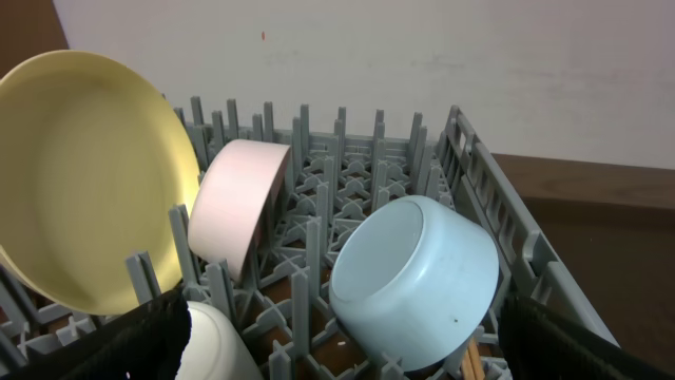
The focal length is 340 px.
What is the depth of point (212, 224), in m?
0.238
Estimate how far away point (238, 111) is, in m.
0.614
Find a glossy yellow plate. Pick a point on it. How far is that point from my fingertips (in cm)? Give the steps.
Where the fingertips would meet: at (336, 311), depth ≈ 9.5 cm
Glossy yellow plate: at (99, 169), depth ≈ 25.5 cm
Forward = object depth − fingertip depth = 25.5 − 9.5 = 16.0 cm
Right of the fingertips ≈ -18.0 cm
Down from the fingertips ≈ -4.9 cm
Total distance = √(forward² + right² + down²) = √(16.0² + (-18.0)² + (-4.9)²) = 24.6 cm
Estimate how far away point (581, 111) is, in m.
0.547
